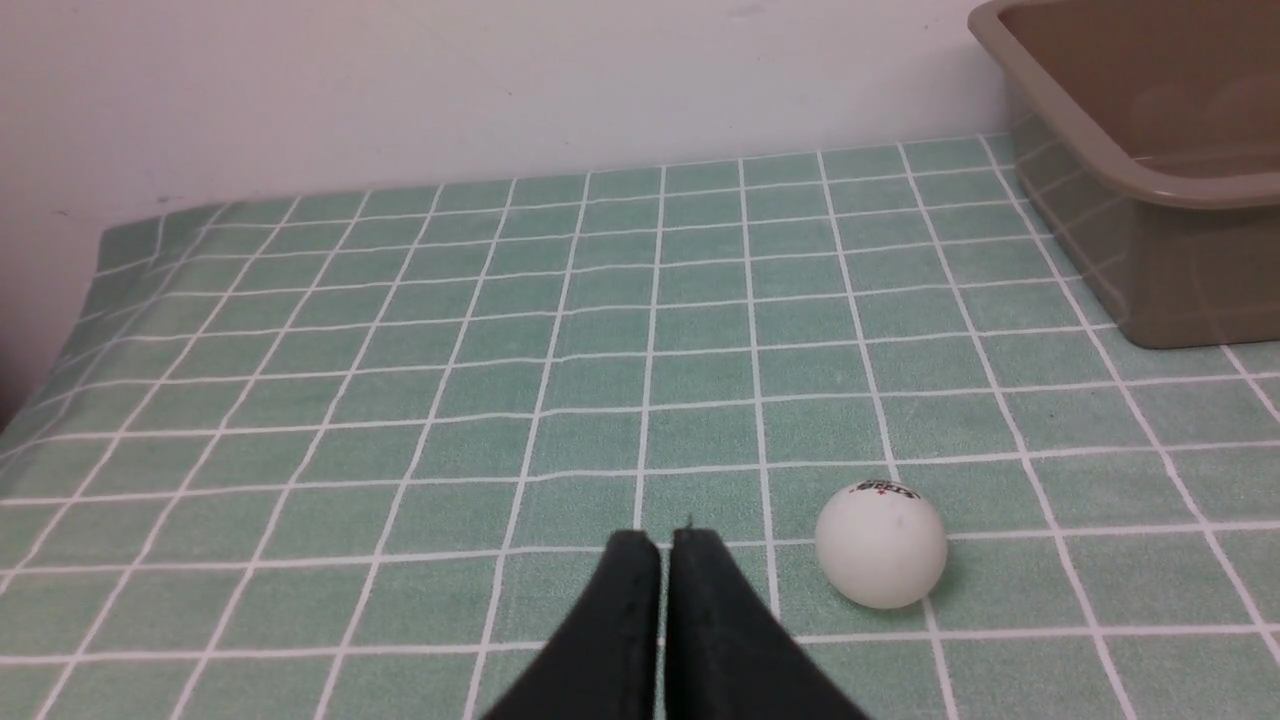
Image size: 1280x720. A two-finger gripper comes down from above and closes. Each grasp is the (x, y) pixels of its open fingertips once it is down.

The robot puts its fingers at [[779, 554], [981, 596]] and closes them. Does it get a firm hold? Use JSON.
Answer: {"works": true}

